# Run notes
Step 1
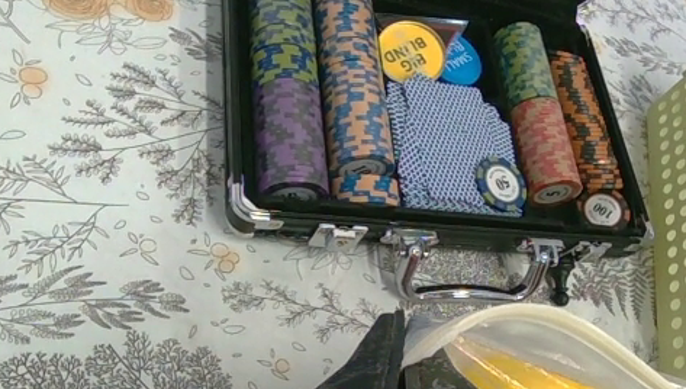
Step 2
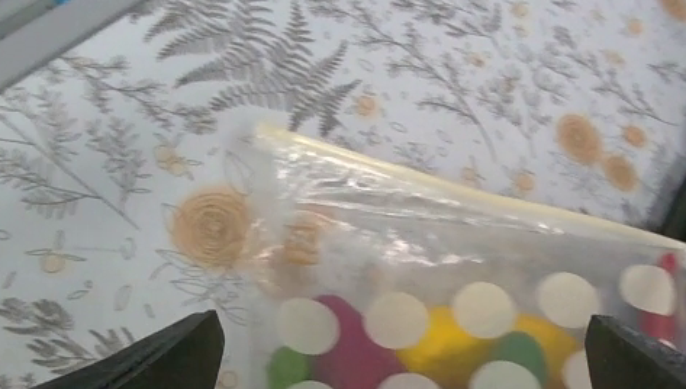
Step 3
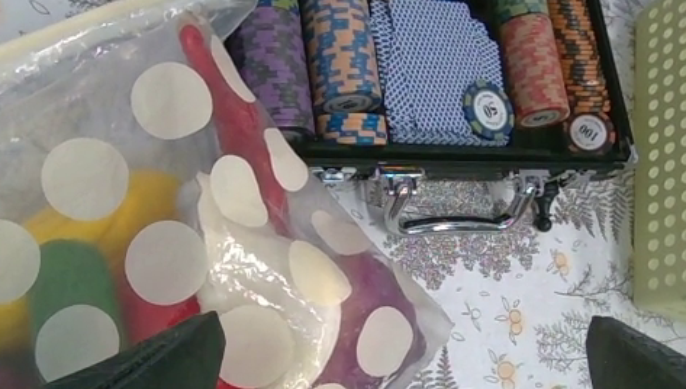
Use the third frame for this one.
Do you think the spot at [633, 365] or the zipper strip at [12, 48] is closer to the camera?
The spot at [633, 365].

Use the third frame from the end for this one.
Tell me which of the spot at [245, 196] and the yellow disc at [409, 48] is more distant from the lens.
The yellow disc at [409, 48].

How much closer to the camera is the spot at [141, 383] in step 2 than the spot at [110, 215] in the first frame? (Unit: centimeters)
23.2 cm.

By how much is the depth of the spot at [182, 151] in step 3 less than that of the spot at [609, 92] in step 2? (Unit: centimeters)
22.5 cm.

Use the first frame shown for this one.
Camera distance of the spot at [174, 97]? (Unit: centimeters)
38.7 cm.

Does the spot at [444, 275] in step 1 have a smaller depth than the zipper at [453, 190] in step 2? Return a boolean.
False

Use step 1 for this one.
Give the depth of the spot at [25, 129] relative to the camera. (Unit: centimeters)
34.6 cm.

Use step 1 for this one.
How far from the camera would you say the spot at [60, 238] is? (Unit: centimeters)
32.5 cm.

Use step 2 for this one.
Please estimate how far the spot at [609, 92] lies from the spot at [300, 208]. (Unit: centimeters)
27.0 cm.

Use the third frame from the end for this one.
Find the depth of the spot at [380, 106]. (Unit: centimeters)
37.9 cm.

